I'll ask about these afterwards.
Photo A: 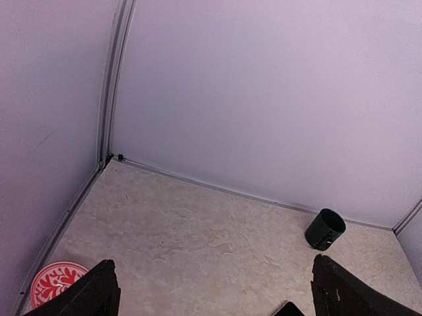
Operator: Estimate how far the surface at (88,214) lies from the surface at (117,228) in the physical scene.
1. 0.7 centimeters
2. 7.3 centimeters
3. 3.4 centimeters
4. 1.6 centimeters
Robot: 2
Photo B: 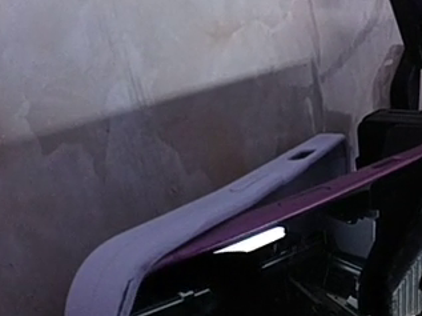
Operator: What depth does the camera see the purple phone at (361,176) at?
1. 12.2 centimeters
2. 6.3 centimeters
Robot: 1
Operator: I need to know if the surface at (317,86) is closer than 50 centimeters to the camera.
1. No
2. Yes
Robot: 2
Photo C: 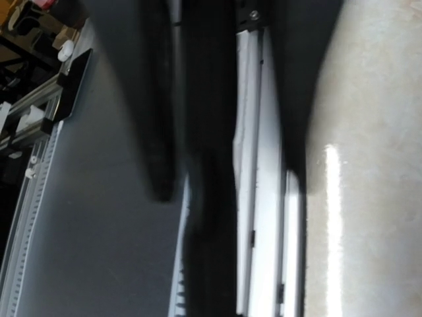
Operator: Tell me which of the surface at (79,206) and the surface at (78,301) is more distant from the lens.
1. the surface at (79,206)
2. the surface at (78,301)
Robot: 1
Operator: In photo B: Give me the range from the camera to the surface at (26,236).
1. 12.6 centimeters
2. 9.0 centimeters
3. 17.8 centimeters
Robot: 2
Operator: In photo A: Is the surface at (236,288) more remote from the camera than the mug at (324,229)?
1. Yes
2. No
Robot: 2
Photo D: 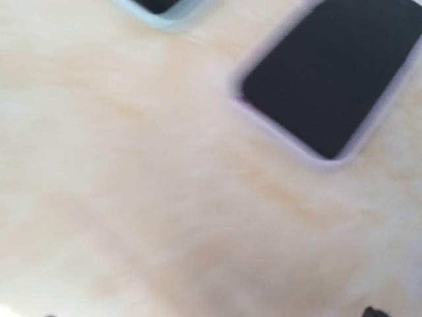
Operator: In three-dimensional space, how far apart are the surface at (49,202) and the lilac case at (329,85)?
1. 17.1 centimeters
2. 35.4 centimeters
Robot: 1
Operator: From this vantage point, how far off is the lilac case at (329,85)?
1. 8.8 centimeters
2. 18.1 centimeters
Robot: 2
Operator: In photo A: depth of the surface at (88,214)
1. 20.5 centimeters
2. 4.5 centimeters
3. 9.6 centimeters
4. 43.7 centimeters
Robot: 4
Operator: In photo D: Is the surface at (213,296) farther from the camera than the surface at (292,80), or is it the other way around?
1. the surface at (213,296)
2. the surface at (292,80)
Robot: 2
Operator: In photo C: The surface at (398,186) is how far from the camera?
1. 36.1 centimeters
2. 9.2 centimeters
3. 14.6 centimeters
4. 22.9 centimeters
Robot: 4
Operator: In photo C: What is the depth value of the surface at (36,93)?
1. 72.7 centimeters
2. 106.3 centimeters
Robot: 1
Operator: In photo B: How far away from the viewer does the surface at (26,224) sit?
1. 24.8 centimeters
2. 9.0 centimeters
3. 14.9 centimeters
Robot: 2
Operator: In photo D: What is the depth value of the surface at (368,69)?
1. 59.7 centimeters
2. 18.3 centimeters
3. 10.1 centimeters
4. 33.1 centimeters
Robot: 2
